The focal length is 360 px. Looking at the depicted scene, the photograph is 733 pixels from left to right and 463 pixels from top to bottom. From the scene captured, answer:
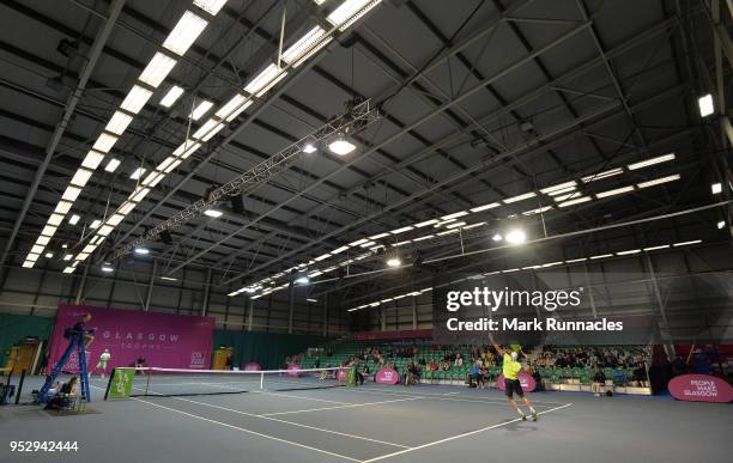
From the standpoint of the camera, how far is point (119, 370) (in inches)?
480

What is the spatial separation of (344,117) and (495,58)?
4.68 m

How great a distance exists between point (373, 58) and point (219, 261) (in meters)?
25.3

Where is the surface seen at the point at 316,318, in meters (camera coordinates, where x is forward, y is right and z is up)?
(39.38, -5.43, -9.56)

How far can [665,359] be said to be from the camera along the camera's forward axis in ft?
55.6

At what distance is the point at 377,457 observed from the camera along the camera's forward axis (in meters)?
5.36

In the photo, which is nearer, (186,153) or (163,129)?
(186,153)

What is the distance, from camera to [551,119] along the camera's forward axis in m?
13.0

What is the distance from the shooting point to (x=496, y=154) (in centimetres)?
1496

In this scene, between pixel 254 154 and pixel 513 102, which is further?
pixel 254 154

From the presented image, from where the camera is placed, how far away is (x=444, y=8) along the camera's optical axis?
910cm

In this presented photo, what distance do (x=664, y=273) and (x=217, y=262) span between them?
33.7 meters

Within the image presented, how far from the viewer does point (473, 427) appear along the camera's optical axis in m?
7.82

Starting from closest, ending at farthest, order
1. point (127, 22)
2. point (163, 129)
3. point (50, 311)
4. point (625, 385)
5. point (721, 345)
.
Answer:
point (127, 22), point (163, 129), point (625, 385), point (721, 345), point (50, 311)

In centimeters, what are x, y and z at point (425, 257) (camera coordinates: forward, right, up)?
(2617, 431, -191)

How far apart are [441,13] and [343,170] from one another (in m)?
7.70

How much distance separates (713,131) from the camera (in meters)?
12.6

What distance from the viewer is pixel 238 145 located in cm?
1439

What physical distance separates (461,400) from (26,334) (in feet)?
90.8

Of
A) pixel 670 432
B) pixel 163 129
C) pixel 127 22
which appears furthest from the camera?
pixel 163 129

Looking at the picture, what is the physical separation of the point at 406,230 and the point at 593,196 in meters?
8.92

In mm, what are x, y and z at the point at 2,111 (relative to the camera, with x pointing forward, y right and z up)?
(12320, -12430, 4096)

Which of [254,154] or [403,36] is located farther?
[254,154]
